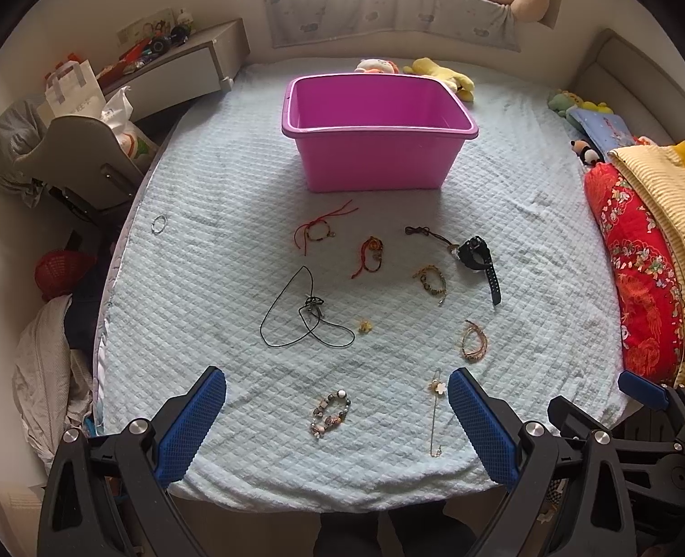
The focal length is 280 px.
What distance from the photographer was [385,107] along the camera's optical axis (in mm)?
591

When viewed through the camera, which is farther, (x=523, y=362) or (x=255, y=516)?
(x=255, y=516)

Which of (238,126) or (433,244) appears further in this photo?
(238,126)

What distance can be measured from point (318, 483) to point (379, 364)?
22.2cm

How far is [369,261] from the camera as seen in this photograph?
515 mm

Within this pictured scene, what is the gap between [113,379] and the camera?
0.405 metres

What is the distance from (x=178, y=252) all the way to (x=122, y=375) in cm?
29.8

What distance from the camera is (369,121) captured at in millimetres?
628

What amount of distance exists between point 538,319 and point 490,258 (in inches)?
6.51

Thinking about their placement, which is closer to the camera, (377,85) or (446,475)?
(446,475)

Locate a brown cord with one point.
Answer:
(428, 235)

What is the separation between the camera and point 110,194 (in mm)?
697

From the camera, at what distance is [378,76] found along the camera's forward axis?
517mm

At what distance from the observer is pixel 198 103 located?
79.4 centimetres

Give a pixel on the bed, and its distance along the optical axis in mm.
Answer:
[541,260], 512 mm

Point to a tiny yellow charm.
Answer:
(365, 326)

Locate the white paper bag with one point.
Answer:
(73, 86)

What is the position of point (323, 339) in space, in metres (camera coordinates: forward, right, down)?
(0.456, -0.032, 0.102)

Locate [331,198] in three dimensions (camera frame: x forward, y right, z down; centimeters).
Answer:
(58.0, -2.4, -17.1)

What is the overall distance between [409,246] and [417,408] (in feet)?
0.979

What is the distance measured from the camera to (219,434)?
1.252 feet
